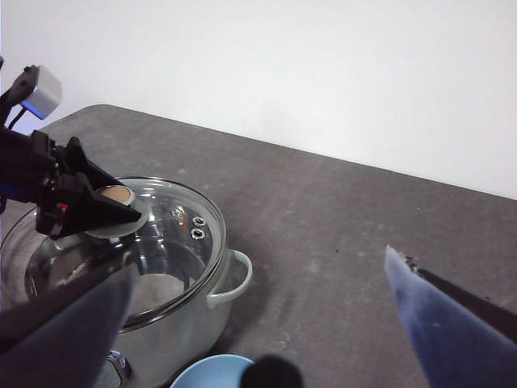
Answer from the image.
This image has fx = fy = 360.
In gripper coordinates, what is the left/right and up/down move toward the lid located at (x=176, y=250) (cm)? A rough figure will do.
Left: 12 centimetres / down: 18 centimetres.
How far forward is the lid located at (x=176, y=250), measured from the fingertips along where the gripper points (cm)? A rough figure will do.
33 centimetres.
